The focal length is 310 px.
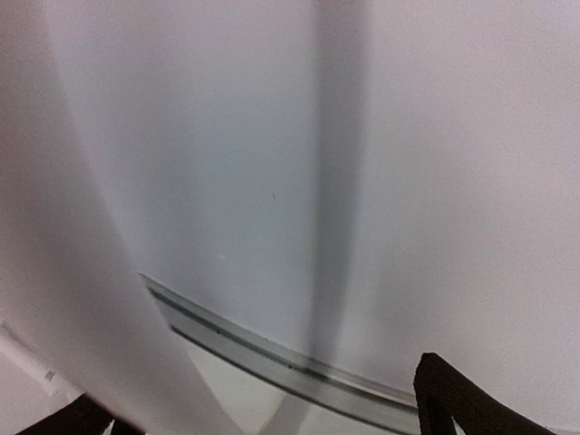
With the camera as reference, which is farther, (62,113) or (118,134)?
(62,113)

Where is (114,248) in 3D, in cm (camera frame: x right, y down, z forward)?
(-23.2, 4.2, 38.7)

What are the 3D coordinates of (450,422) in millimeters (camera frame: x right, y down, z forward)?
(49, 60, 69)

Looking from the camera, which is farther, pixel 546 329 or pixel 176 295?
pixel 176 295

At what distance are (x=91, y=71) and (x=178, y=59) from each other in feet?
0.42

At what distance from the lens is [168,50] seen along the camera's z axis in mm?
183

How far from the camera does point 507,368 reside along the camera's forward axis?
17.8 centimetres

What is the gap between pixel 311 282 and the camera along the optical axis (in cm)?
23.3

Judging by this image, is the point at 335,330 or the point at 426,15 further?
the point at 335,330

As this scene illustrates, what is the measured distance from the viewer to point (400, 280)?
188 millimetres

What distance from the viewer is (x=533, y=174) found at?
4.53 inches

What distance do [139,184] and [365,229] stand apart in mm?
222

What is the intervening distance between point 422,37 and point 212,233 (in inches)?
8.50

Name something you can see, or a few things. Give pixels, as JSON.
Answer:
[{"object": "pipe", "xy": [72, 272]}]

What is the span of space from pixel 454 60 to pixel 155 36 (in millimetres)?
188

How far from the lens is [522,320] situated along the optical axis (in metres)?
0.15

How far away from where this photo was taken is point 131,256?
15.22 inches

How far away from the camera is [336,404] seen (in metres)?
0.25
